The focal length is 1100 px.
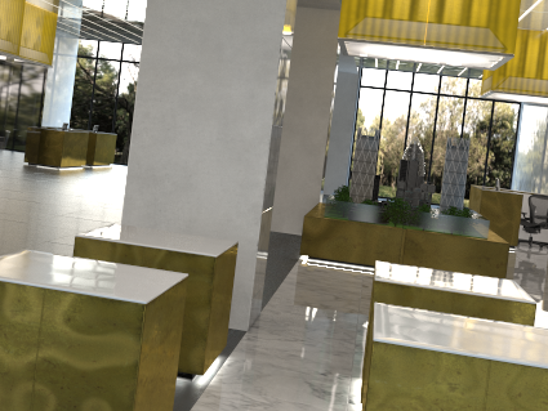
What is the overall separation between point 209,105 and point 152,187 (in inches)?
45.9

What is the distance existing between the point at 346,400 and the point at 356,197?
13015 millimetres

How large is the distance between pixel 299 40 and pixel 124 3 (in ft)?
32.8

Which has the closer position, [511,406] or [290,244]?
[511,406]

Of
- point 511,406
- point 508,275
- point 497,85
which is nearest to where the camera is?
point 511,406

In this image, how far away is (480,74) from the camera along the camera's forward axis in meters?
48.1

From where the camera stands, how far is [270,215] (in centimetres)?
1375

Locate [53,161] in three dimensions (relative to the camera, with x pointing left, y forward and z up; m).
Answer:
(8.52, 41.83, 1.67)

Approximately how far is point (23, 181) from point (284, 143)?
32.9 feet

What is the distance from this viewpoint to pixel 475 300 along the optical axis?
31.0ft

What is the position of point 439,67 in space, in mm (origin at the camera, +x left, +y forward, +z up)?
(-6722, 46952, 5772)

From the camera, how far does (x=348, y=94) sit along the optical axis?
159 ft

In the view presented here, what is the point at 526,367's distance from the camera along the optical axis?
21.2ft

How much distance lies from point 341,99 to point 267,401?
39598 mm

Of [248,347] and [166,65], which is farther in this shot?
[166,65]

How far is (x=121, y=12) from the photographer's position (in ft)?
122

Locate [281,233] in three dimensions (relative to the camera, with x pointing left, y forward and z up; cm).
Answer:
(-12, 2618, -65)

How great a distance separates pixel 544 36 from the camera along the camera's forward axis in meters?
30.6

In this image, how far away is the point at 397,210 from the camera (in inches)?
829

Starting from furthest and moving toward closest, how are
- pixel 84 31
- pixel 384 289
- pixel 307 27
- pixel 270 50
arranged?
pixel 84 31 → pixel 307 27 → pixel 270 50 → pixel 384 289

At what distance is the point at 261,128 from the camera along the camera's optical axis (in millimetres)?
12609

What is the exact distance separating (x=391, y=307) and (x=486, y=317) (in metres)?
1.79

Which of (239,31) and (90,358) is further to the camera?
(239,31)
